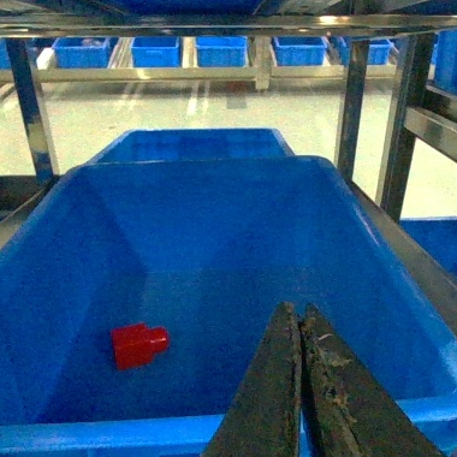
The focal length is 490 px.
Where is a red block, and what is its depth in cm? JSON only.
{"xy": [138, 343], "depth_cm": 50.7}
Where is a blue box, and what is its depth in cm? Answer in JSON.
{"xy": [161, 435], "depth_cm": 22.8}
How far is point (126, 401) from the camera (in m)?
0.472
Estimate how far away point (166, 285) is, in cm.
65.6
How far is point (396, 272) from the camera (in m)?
0.372
